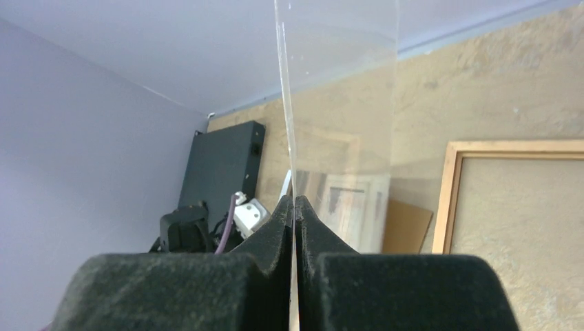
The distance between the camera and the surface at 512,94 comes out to 42.6 centimeters.
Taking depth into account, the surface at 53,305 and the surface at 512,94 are 99.5 centimeters apart.
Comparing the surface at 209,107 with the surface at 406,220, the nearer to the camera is the surface at 406,220.
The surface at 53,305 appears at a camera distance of 67.6 centimeters.
